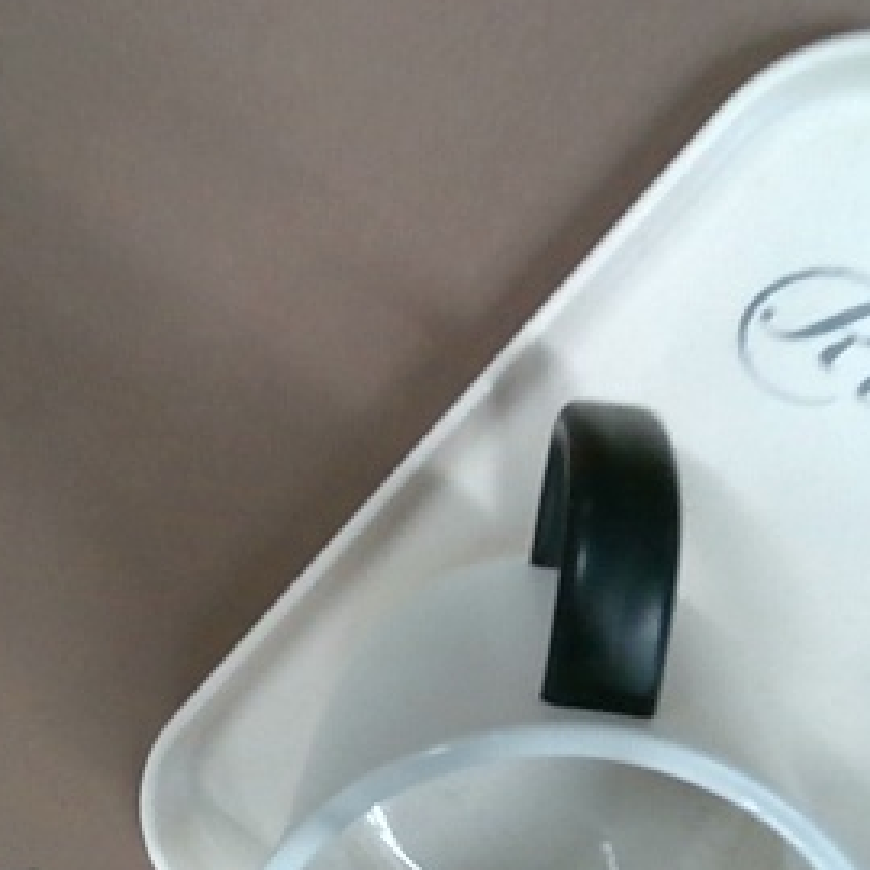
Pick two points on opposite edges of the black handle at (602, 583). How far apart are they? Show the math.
True span ≈ 4.5 cm
Edge pixels: (586, 711), (624, 408)
Span in the image = √((624 - 586)² + (711 - 408)²) = 305 px
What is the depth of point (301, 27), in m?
0.222
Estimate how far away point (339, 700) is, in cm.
23.7
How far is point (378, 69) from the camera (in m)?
0.223
